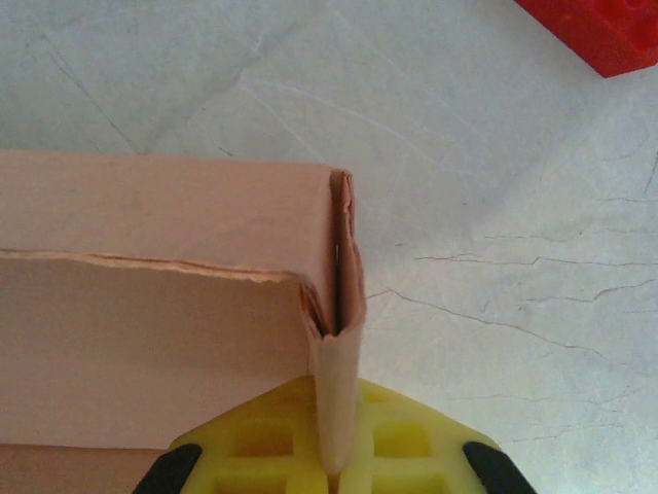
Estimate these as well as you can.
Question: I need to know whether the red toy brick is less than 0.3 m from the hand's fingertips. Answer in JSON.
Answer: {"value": true}

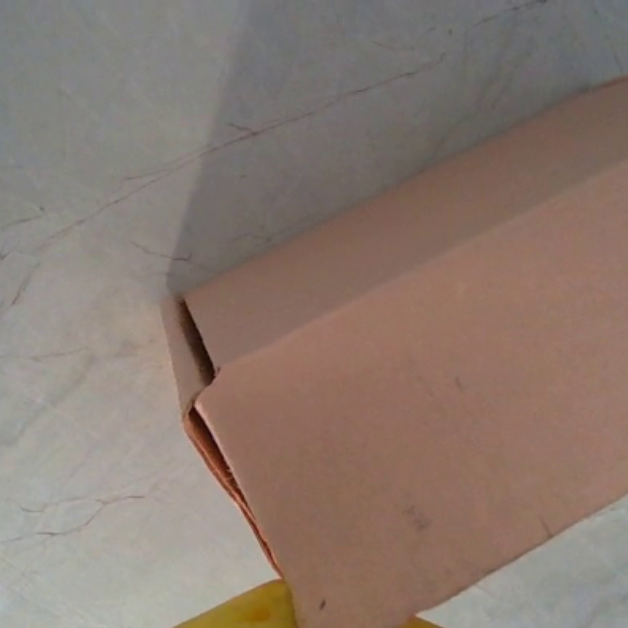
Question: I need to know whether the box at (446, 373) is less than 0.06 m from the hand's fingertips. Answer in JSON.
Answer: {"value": true}

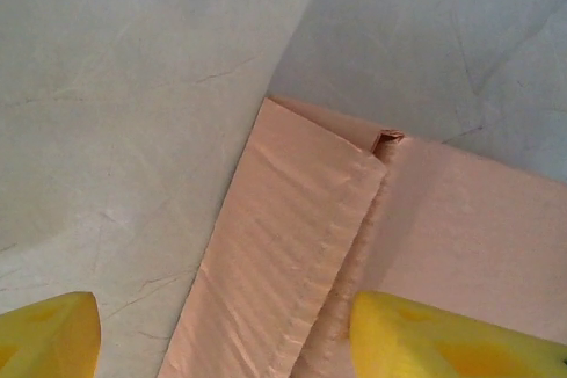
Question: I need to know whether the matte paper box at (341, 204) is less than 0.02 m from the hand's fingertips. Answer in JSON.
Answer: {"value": false}

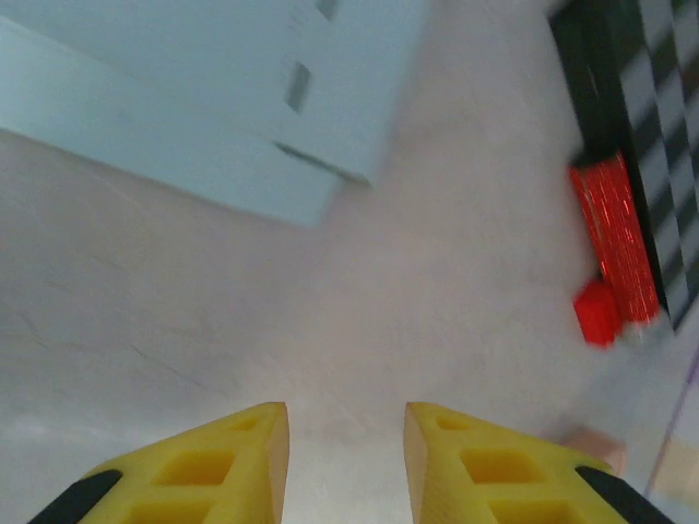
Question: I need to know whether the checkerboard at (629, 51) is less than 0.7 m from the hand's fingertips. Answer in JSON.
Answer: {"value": true}

